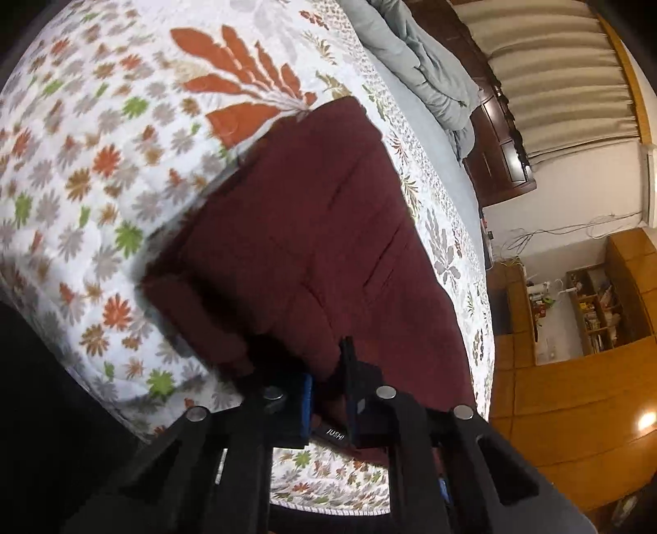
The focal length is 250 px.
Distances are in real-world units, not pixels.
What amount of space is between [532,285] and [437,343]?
2503 millimetres

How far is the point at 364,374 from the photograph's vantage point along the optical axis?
0.311 feet

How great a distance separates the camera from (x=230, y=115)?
113 mm

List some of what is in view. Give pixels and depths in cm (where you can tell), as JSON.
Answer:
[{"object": "bed", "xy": [102, 173]}, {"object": "grey duvet", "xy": [427, 78], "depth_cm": 74.1}]

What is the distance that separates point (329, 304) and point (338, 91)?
0.274m

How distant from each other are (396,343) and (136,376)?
18.7cm

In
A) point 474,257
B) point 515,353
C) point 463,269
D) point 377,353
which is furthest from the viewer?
point 515,353

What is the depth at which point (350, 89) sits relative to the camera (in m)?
0.295

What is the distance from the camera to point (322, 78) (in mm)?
228

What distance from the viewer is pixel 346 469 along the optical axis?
15.9 centimetres

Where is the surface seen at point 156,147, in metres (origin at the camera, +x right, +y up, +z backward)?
(-0.077, 0.060, -0.083)

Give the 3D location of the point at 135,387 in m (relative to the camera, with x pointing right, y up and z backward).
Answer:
(-0.079, -0.044, -0.074)

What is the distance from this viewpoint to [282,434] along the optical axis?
0.219 ft

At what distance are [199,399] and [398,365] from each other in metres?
0.160

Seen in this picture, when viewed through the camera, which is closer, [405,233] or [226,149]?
[226,149]

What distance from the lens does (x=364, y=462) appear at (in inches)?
6.83

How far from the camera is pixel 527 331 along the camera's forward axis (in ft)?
5.042

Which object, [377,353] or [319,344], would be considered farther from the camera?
[377,353]
